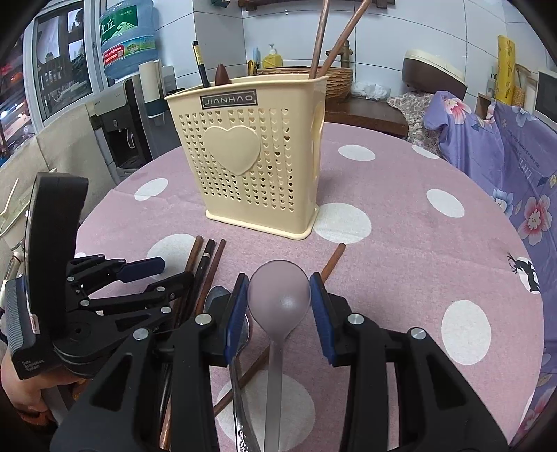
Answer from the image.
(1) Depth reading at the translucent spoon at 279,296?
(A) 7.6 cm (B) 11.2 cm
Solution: (B) 11.2 cm
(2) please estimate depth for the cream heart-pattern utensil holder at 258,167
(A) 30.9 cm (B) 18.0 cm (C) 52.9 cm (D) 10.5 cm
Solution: (B) 18.0 cm
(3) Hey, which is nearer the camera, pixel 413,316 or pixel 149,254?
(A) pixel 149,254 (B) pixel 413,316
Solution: (B) pixel 413,316
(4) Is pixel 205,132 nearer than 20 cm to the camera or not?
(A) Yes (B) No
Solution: (A) Yes
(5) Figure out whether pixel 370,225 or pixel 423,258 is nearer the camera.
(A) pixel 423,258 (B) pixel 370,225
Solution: (A) pixel 423,258
